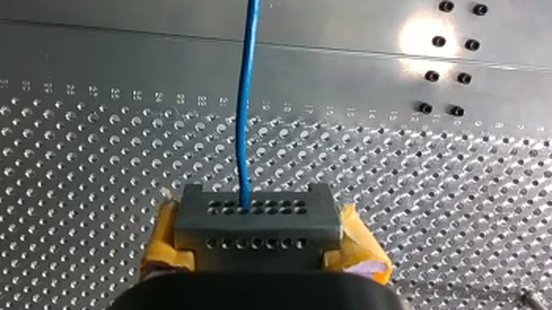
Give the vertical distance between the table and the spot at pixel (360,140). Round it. 0 cm
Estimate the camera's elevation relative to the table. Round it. 43 cm
